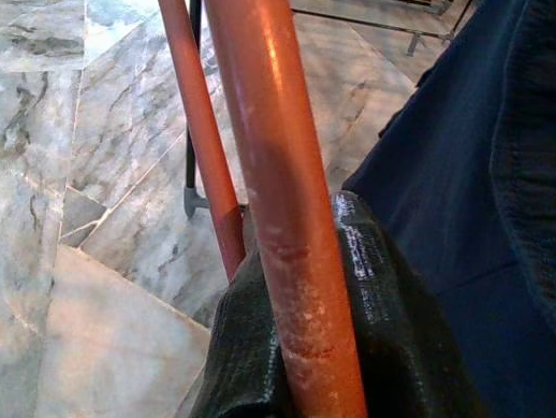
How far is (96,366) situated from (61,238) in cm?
24.4

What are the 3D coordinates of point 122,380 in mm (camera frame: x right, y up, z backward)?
(-242, -269, -682)

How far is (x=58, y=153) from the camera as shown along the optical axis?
2.872ft

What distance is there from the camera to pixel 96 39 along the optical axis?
1040 mm

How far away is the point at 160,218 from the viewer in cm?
82.5

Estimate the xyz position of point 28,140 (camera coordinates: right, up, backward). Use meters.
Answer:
(-0.511, 0.140, -0.883)

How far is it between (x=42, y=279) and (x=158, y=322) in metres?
0.22

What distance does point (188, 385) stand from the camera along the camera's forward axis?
0.69 m

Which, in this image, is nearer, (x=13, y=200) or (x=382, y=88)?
(x=13, y=200)

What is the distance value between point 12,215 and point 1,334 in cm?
22.1

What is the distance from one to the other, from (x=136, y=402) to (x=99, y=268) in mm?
237

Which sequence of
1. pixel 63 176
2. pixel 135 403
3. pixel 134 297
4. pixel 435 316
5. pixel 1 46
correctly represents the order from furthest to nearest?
pixel 1 46
pixel 63 176
pixel 134 297
pixel 135 403
pixel 435 316

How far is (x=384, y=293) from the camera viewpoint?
0.204 feet

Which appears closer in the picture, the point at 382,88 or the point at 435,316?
the point at 435,316

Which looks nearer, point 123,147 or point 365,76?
point 123,147

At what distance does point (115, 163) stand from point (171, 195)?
0.14 m

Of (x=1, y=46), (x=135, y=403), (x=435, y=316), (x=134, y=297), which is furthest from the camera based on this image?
(x=1, y=46)

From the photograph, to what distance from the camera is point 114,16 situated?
1086mm

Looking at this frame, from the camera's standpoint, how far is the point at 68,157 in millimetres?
872

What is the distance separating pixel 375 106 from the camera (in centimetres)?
101.7

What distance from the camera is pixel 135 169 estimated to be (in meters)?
0.87

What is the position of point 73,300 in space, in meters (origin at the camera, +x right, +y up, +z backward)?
(-0.346, -0.155, -0.735)

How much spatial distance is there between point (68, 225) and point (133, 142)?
8.48 inches
